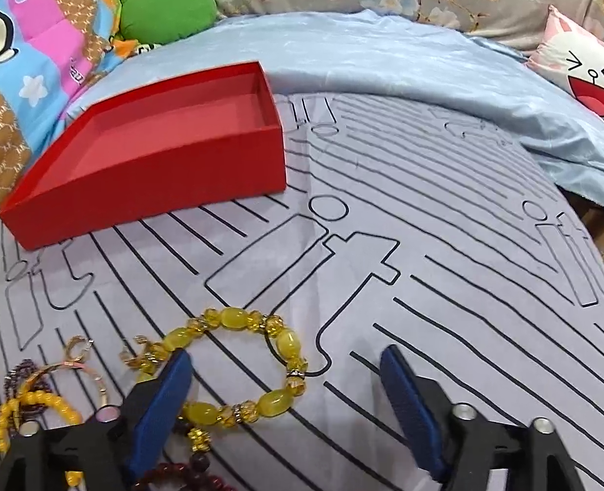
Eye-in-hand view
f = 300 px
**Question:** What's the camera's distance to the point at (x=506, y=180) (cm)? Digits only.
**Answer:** 22.5

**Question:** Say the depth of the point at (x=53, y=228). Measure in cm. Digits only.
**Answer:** 18.0

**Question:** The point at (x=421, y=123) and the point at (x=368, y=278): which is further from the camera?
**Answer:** point at (x=421, y=123)

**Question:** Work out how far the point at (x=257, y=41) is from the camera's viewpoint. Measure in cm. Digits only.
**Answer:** 52.2

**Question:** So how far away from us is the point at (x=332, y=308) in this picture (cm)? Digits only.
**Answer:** 14.6

